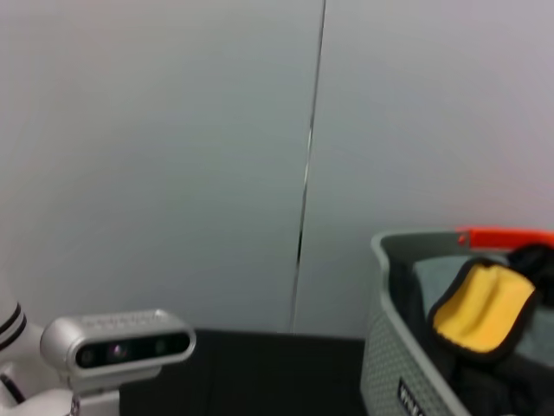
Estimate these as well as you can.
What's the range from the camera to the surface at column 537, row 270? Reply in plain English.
Its depth is about 61.8 centimetres.
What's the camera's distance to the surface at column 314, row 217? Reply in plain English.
It's about 69.1 centimetres away.
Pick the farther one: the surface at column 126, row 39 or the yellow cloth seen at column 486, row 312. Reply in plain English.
The surface at column 126, row 39 is further away.
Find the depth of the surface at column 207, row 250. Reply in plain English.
Somewhere near 71.0 centimetres.
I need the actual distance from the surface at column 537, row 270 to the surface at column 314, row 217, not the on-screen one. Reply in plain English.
My estimate is 27.3 centimetres.
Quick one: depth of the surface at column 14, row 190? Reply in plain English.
68.0 centimetres.
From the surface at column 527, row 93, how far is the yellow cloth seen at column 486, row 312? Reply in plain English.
Looks like 28.7 centimetres.
